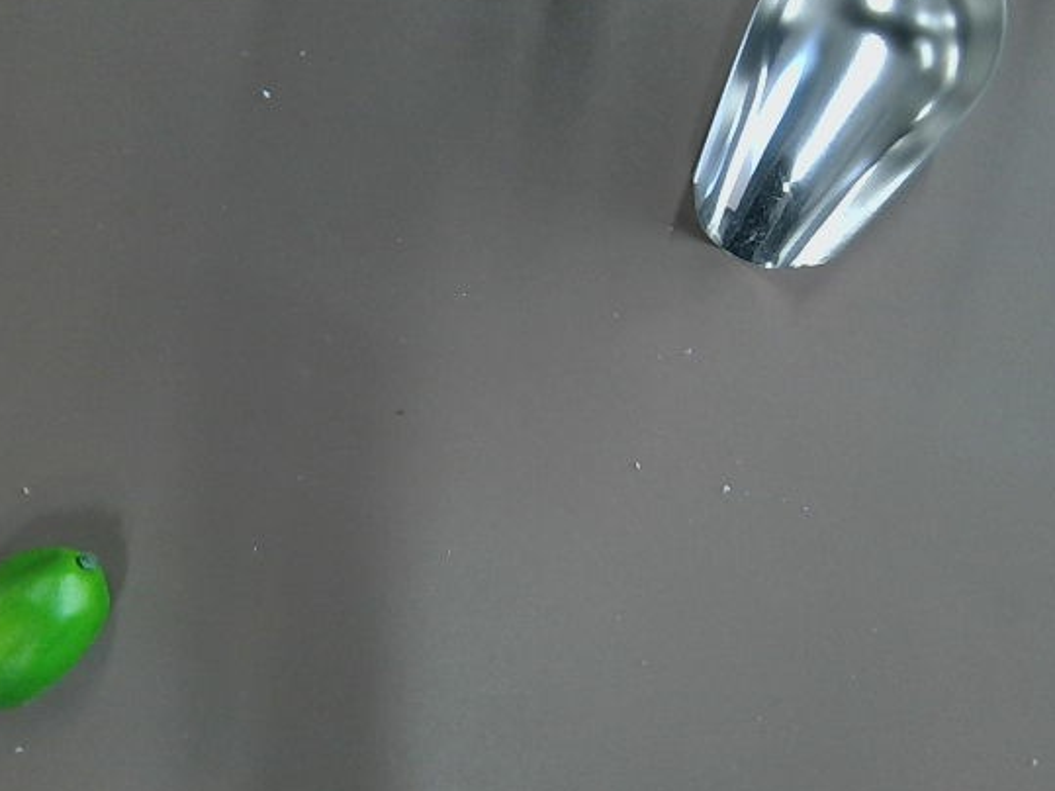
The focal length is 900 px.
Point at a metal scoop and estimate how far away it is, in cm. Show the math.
Pixel: (870, 51)
Edge pixels: (747, 35), (938, 141)
Size in the image = sqrt((938 - 747)**2 + (141 - 35)**2) = 218 px
Physical size ~ 9.5 cm
Distance from the camera = focal length * physical size / size in the image = 900 * 9.5 / 218 = 39.2 cm
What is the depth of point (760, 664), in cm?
40.5
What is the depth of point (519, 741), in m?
0.400
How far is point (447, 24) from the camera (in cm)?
38.8
